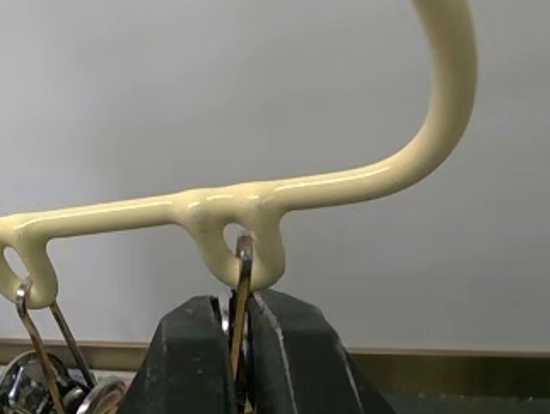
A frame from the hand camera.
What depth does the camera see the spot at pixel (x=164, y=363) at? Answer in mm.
roughly 76 mm
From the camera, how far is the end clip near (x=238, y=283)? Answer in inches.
roughly 4.0 in
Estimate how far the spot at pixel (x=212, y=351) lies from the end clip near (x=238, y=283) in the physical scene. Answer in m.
roughly 0.025 m
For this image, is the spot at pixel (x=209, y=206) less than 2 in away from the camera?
no
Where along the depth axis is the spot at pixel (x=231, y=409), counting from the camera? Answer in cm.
roughly 7.0 cm
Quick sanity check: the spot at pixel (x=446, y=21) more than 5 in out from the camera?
no
